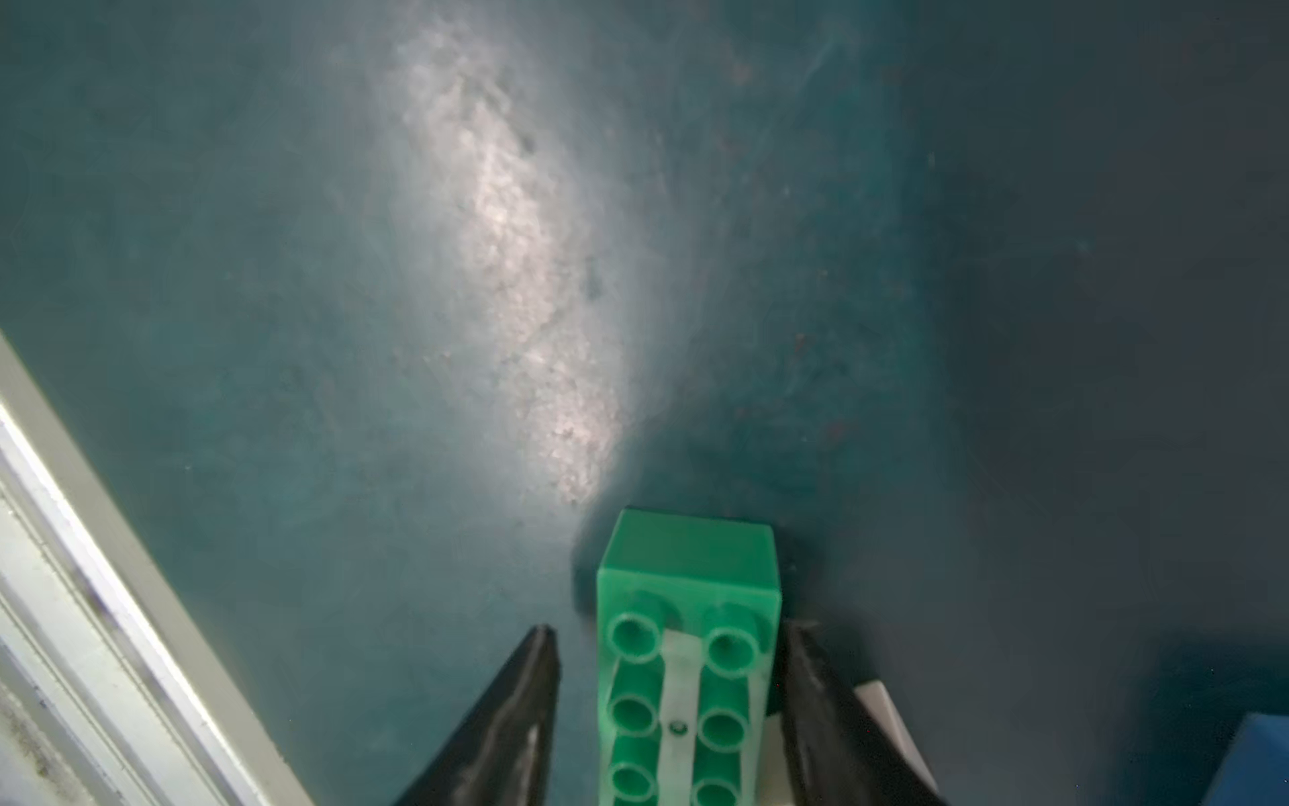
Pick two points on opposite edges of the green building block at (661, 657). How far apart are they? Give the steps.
Physical size ~ 3.3 cm
Edge pixels: (598, 657), (773, 657)
Size in pixels = 773 - 598 = 175 px
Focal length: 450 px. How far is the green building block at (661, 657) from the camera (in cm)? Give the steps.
Depth = focal length * physical size / size in pixels = 450 * 3.3 / 175 = 8.5 cm
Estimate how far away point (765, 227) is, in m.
0.082
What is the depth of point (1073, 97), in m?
0.071
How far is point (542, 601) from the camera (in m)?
0.113
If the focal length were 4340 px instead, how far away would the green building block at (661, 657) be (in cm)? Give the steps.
Depth = focal length * physical size / size in pixels = 4340 * 3.3 / 175 = 81.8 cm
